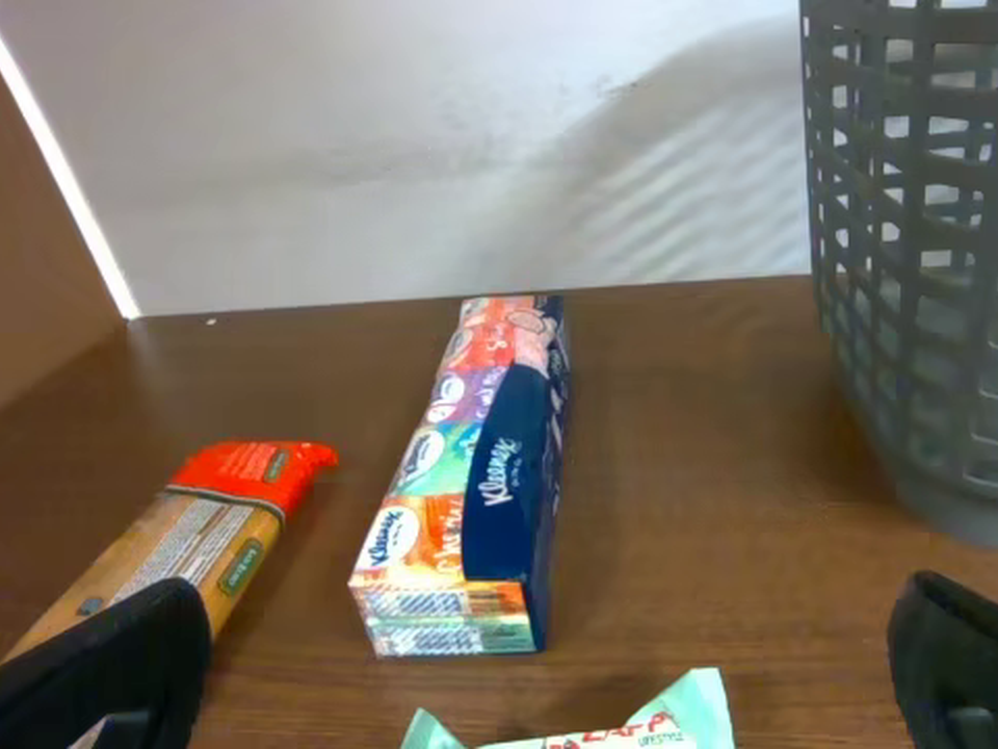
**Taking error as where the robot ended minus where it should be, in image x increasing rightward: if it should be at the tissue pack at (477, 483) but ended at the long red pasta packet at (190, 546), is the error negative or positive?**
negative

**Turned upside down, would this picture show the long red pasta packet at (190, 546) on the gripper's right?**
yes

